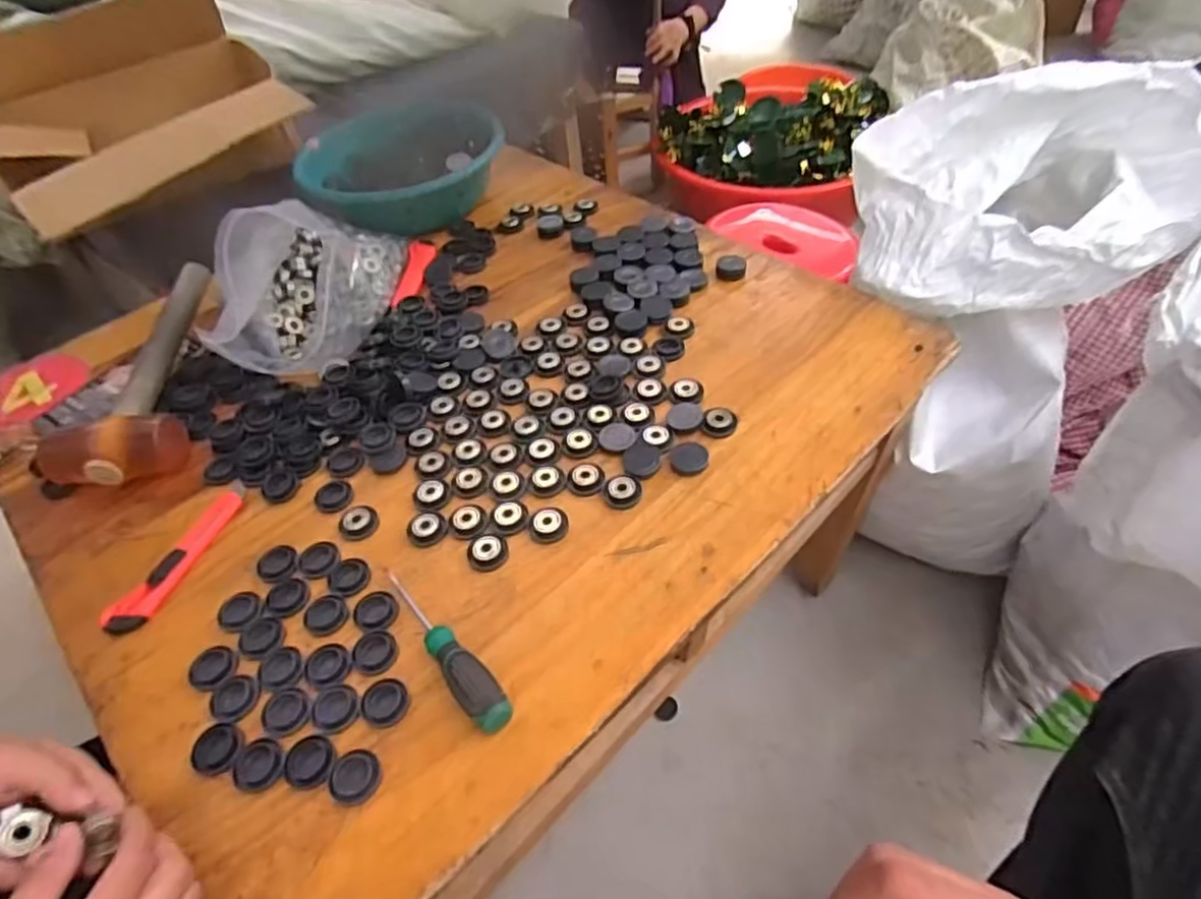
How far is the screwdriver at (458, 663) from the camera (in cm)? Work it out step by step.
Edge pixels: (391, 573), (503, 727)
Actual size across the line of sight ≈ 13.5 cm
Size in the image = √((503 − 391)² + (727 − 573)²) = 190 px
Focal length ≈ 690 px
Depth = focal length × actual size ÷ size in the image = 690 × 13.5 ÷ 190 = 49.0 cm
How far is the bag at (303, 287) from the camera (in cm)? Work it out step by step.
Edge pixels: (213, 264), (404, 264)
Actual size across the line of sight ≈ 20.5 cm
Size in the image = 404 − 213 = 191 px
Depth = focal length × actual size ÷ size in the image = 690 × 20.5 ÷ 191 = 74.1 cm
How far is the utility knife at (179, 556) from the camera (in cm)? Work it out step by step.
Edge pixels: (245, 490), (105, 632)
Actual size across the line of sight ≈ 16.6 cm
Size in the image = √((245 − 105)² + (632 − 490)²) = 199 px
Depth = focal length × actual size ÷ size in the image = 690 × 16.6 ÷ 199 = 57.6 cm
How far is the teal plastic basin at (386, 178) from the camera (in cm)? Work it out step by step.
Edge pixels: (292, 169), (490, 169)
Actual size across the line of sight ≈ 26.3 cm
Size in the image = 490 − 292 = 198 px
Depth = focal length × actual size ÷ size in the image = 690 × 26.3 ÷ 198 = 91.7 cm
